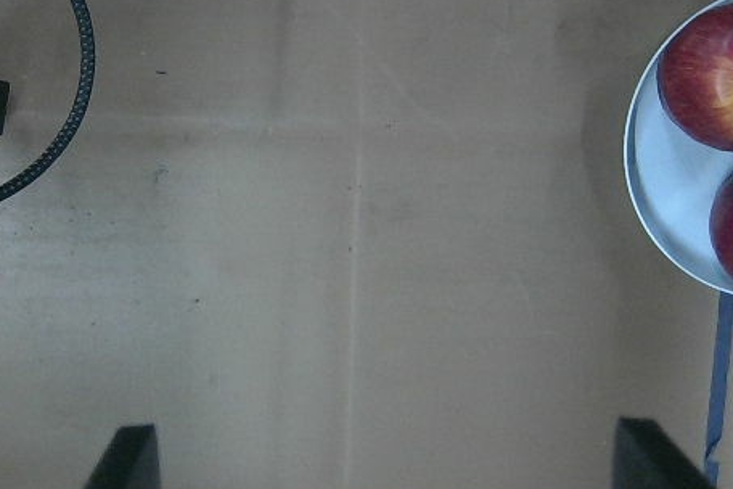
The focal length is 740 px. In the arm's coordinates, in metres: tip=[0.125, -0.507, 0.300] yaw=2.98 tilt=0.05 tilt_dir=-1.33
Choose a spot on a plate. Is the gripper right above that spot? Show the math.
Plate: pixel (674, 174)
Spot straight below the gripper: (358, 243)
Error right in the picture ≈ 0.190 m
Error up in the picture ≈ 0.041 m
Picture right, in the arm's axes = (cos(yaw), sin(yaw)) = (cos(2.98), sin(2.98)) = (-0.987, 0.161)
Picture up, in the arm's axes = (-sin(yaw), cos(yaw)) = (-0.161, -0.987)
Move = error right × picture right + error up × picture up = 0.190 × (-0.987, 0.161) + 0.041 × (-0.161, -0.987) = (-0.194, -0.010) m
Target = tip + move = (0.125, -0.507) + (-0.194, -0.010) = (-0.069, -0.517) m
Distance to move = √((-0.194)² + (-0.010)²) = 0.194 m
Lined up (within 0.02 m)? 0.194 ≥ 0.02, so no
